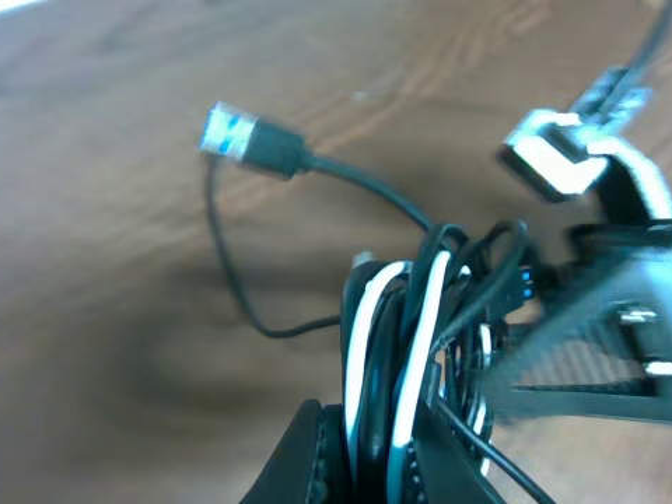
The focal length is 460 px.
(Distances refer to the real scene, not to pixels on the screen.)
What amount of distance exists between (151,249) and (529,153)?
0.275 metres

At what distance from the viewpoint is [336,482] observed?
0.072 m

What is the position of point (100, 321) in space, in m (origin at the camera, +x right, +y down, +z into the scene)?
(-0.160, 0.047, 0.318)

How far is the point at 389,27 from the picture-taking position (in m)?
0.538

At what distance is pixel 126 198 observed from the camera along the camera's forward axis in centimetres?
37.2

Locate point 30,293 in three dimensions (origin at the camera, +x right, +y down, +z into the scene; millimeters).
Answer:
(-209, 28, 323)

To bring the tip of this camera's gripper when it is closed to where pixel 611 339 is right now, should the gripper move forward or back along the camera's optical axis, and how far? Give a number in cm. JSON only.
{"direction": "forward", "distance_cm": 5.8}

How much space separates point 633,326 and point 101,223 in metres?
0.353

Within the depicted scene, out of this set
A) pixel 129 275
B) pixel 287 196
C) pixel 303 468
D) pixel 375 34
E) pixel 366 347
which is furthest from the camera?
pixel 375 34

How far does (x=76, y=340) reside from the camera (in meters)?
0.310

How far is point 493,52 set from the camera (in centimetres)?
53.8

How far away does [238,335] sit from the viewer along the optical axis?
32.4cm

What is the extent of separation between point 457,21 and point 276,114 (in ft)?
0.955

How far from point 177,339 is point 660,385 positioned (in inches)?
10.95

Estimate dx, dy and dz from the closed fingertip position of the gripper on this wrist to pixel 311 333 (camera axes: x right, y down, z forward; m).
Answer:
(-0.023, 0.025, 0.235)

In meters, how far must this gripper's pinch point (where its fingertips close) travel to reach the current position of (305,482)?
0.038

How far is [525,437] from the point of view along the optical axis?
307mm

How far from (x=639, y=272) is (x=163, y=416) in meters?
0.274

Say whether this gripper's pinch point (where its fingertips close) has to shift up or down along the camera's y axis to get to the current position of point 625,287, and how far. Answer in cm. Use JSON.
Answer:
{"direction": "up", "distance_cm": 2.2}

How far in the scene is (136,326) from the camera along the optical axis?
319 mm

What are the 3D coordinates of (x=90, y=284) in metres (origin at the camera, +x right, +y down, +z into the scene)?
(-0.173, 0.023, 0.331)

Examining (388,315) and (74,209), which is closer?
(388,315)

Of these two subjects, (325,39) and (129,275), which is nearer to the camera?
(129,275)

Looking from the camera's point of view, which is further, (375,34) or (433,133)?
(375,34)

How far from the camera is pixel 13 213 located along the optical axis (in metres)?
0.353

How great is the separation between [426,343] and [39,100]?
1.494ft

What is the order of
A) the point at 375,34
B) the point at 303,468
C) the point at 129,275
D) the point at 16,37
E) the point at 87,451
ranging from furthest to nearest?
1. the point at 375,34
2. the point at 16,37
3. the point at 129,275
4. the point at 87,451
5. the point at 303,468
